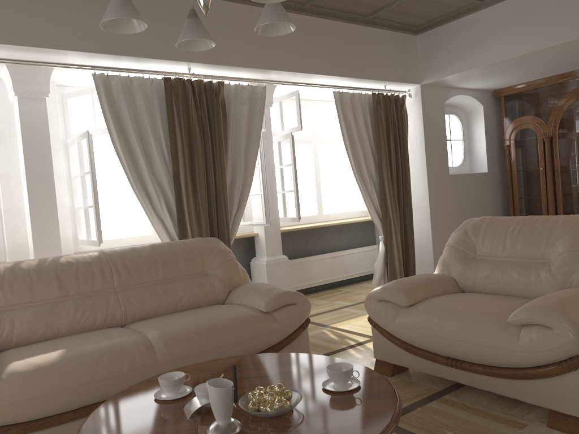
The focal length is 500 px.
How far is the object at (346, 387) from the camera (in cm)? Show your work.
Edge pixels: (322, 386), (360, 383)
True size: about 14.9 cm
Size in the image = sqrt((360 - 322)^2 + (386 - 383)^2) = 38 px
Distance = focal length * true size / size in the image = 500 * 14.9 / 38 = 196.1 cm
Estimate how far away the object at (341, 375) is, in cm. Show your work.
Edge pixels: (327, 373), (359, 373)
True size: about 12.3 cm
Size in the image = 359 - 327 = 32 px
Distance = focal length * true size / size in the image = 500 * 12.3 / 32 = 192.2 cm
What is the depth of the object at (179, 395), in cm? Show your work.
Edge pixels: (154, 396), (192, 389)
True size: about 15.4 cm
Size in the image = sqrt((192 - 154)^2 + (396 - 389)^2) = 39 px
Distance = focal length * true size / size in the image = 500 * 15.4 / 39 = 197.4 cm
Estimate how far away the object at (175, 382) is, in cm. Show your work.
Edge pixels: (158, 378), (189, 378)
True size: about 12.4 cm
Size in the image = 189 - 158 = 31 px
Distance = focal length * true size / size in the image = 500 * 12.4 / 31 = 200.0 cm
